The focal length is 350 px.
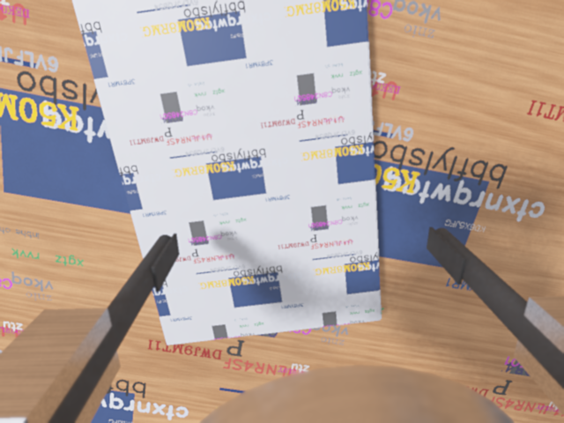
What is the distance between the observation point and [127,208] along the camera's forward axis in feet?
0.647

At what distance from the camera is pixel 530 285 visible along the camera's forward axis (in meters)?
0.216

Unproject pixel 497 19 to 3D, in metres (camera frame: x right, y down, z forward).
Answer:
(0.103, -0.092, 0.170)

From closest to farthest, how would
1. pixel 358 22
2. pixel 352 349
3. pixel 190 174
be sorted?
pixel 358 22
pixel 190 174
pixel 352 349

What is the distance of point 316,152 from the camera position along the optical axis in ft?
0.576

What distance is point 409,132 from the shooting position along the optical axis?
0.186m

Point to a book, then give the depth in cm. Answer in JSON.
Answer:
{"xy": [245, 156], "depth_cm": 17.6}

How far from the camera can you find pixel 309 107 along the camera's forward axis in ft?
0.554

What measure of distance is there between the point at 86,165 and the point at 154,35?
7.8cm

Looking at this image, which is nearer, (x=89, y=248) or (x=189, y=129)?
(x=189, y=129)

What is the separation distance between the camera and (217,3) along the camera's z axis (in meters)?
0.155

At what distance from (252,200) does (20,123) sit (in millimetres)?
125

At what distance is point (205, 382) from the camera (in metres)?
0.235

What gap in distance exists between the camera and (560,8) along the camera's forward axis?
16.9 centimetres

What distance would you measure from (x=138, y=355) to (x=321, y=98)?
19.3 centimetres

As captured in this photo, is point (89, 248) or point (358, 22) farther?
point (89, 248)

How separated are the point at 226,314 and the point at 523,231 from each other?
0.178m

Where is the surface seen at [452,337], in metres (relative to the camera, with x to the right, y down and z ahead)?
(0.109, 0.080, 0.227)
